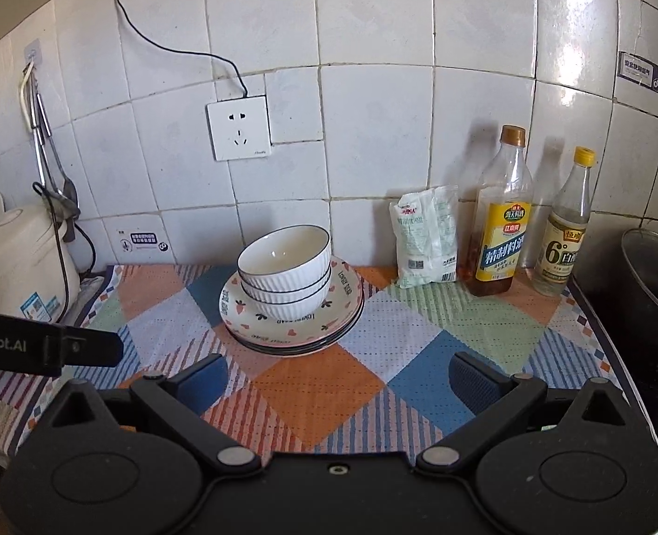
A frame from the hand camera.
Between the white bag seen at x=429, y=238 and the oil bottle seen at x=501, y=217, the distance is 11.3 cm.
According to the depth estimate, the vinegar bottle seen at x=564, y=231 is 43.3 cm from the camera.
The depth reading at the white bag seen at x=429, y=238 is 49.8 cm.
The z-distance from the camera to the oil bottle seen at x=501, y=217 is 43.4 cm.
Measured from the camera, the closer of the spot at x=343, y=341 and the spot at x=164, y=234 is the spot at x=343, y=341.
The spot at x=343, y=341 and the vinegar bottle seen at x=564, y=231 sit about 37.2 cm from each other.
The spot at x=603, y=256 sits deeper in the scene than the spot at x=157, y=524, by 49.1 cm.
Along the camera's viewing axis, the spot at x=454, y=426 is 34.5 cm out.
